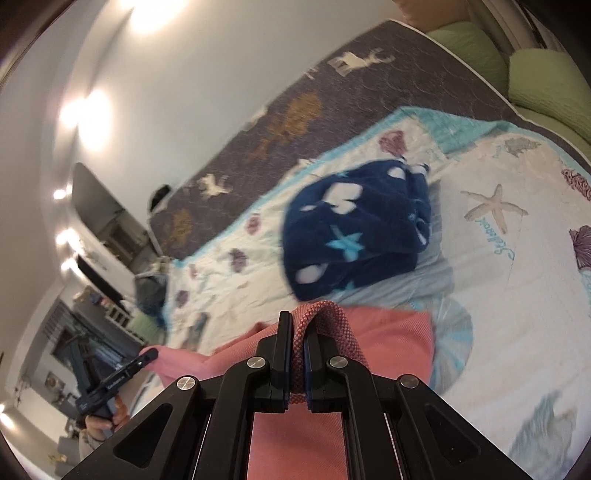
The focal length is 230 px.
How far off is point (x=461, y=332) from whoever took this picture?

6.4in

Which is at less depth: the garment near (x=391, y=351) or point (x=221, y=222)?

the garment near (x=391, y=351)

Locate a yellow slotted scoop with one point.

not in the image

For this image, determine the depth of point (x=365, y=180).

11.6in

